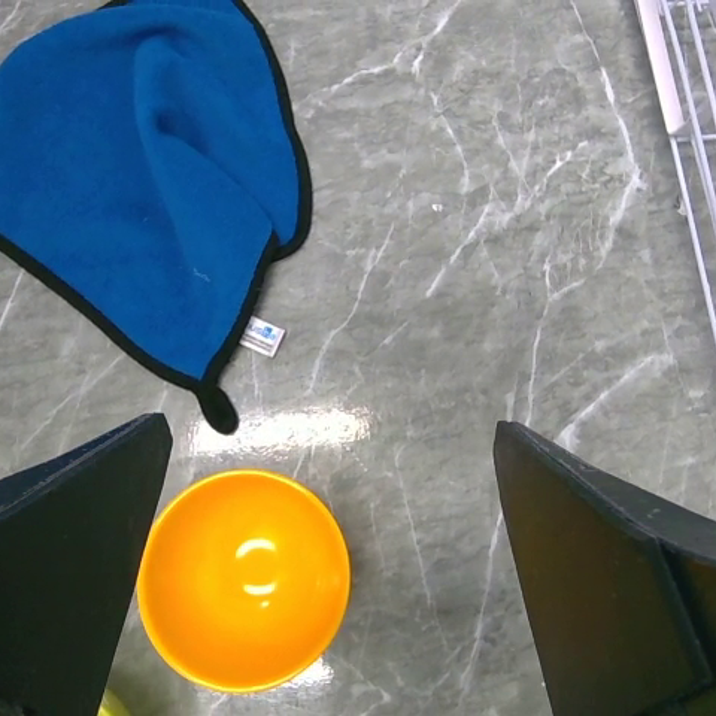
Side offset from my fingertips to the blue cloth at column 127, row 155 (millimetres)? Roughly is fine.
159 millimeters left.
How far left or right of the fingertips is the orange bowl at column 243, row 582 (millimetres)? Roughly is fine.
58 millimeters left.
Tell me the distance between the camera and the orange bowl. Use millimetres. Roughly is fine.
~339 millimeters.
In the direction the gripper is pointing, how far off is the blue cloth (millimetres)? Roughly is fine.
~294 millimeters.
